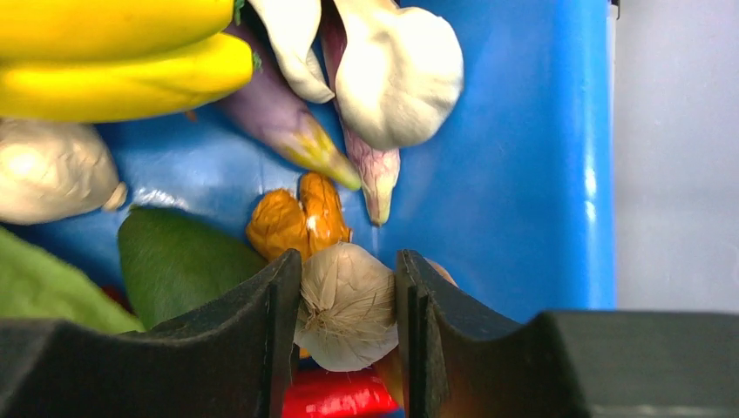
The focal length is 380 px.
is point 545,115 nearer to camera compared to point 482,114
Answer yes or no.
yes

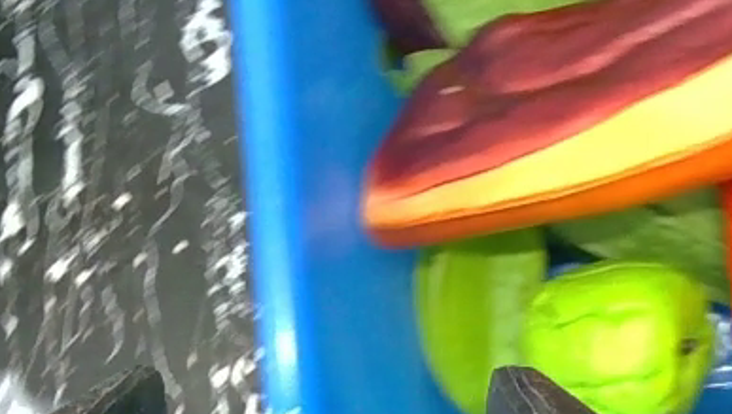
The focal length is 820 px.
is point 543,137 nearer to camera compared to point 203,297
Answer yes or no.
yes

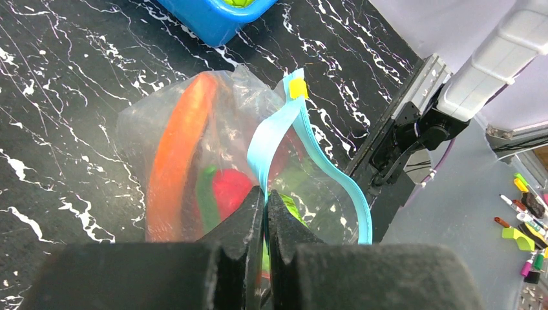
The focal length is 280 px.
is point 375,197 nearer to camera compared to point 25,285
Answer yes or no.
no

